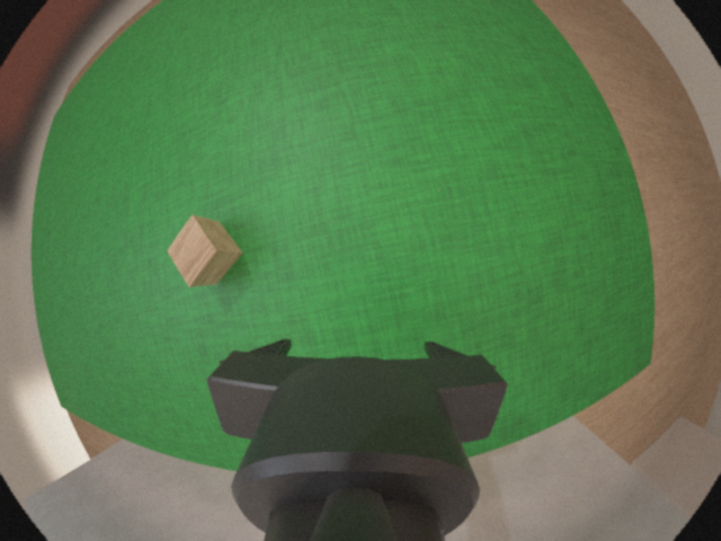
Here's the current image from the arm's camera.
| the block near column 203, row 251 z-depth | 0.196 m |
| sensor-to-spot at pixel column 501, row 116 distance | 0.209 m |
| Euclidean distance the block near column 203, row 251 to the spot at pixel column 537, row 68 | 0.439 m |
| the spot at pixel column 335, row 285 → the spot at pixel column 423, row 311 length | 0.082 m |
| the spot at pixel column 542, row 268 z-depth | 0.208 m |
| camera depth of the spot at pixel column 519, row 188 | 0.209 m |
